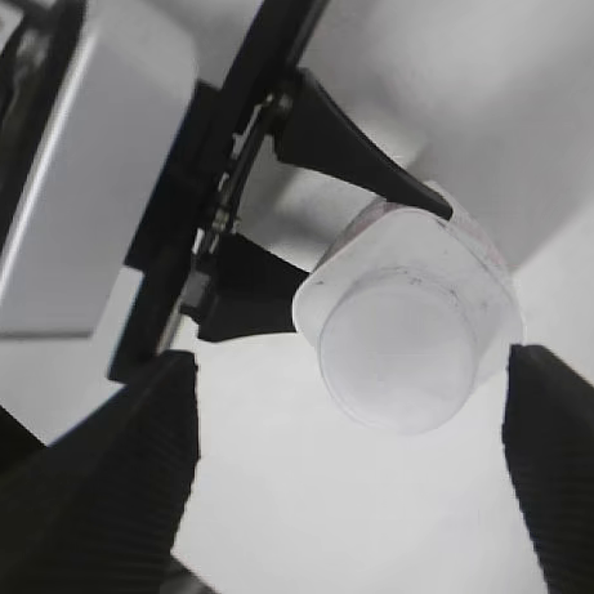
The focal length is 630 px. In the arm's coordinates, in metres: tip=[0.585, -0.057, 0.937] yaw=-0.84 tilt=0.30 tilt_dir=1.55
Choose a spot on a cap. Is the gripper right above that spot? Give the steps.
Cap: at (397, 349)
Going straight down, the gripper lands at: (383, 328)
Gap right in the image ≈ 0.003 m
Gap up in the image ≈ -0.005 m
Image right, in the arm's axes = (cos(yaw), sin(yaw)) = (cos(-0.84), sin(-0.84)) = (0.667, -0.745)
Image up, in the arm's axes = (-sin(yaw), cos(yaw)) = (0.745, 0.667)
Move = gap right × image right + gap up × image up = 0.003 × (0.667, -0.745) + (-0.005) × (0.745, 0.667) = (-0.002, -0.006) m
New position = tip + move = (0.585, -0.057) + (-0.002, -0.006) = (0.583, -0.063) m
Distance to move = √((-0.002)² + (-0.006)²) = 0.006 m
Lined up (within 0.02 m)? 0.006 < 0.02, so yes
